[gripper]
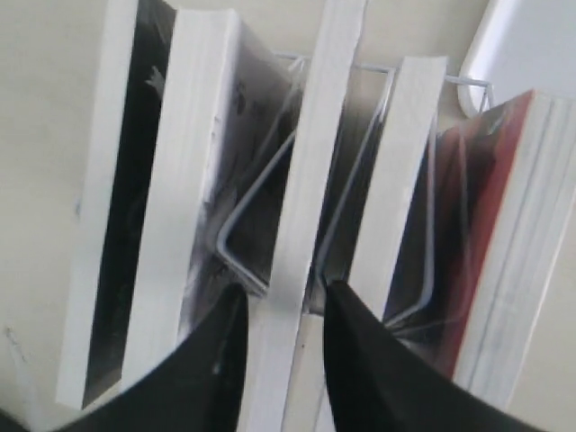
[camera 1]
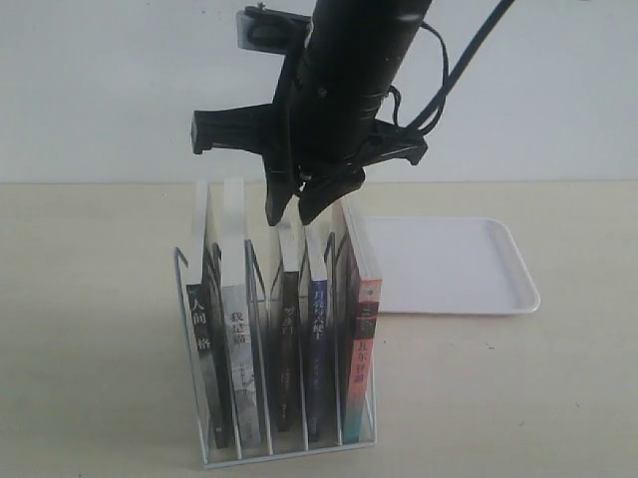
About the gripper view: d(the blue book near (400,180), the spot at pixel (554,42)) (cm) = 25
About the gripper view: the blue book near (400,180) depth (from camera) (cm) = 12
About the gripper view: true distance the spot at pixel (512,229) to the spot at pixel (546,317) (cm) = 24
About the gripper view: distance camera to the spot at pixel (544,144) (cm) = 12
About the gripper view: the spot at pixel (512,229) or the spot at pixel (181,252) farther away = spot at pixel (181,252)
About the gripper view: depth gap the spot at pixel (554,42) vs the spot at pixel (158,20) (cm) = 15
